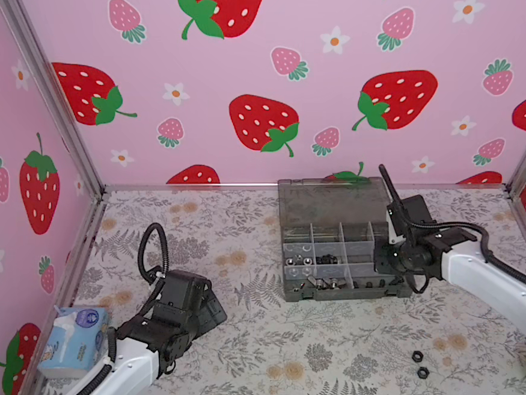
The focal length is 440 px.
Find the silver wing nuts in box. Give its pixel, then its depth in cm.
(321, 285), 102.0 cm
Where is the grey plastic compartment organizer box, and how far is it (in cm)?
(312, 214), 117.0 cm
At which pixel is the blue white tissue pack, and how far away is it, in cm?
(71, 345), 86.7 cm
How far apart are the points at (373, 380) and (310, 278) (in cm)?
26.3
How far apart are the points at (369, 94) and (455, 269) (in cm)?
56.6
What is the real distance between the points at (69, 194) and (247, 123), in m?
0.504
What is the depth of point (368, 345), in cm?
94.2
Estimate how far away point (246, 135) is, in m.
1.145
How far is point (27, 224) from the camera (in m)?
0.956
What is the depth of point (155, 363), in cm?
57.7
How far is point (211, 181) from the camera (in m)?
1.262
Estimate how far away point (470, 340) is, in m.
0.946
